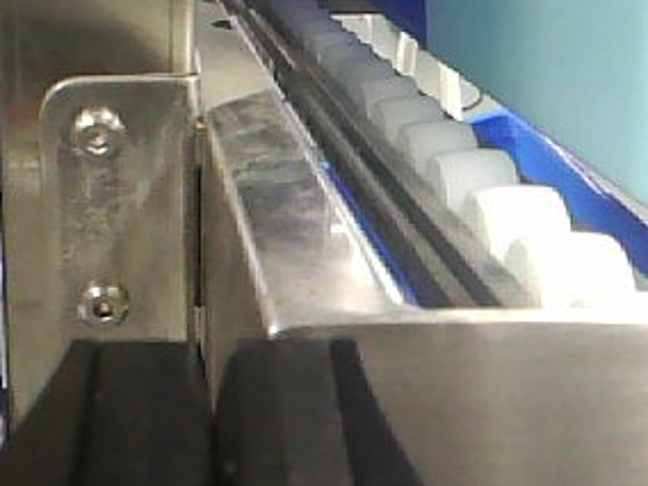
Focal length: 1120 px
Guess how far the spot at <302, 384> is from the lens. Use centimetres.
10.3 centimetres.
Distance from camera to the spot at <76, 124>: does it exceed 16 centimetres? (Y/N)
Y.
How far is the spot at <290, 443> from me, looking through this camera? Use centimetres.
9.5 centimetres.
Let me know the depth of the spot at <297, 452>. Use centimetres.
9.4 centimetres.
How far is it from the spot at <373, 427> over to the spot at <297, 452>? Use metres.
0.009 metres.
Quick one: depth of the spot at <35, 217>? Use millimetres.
284 millimetres.
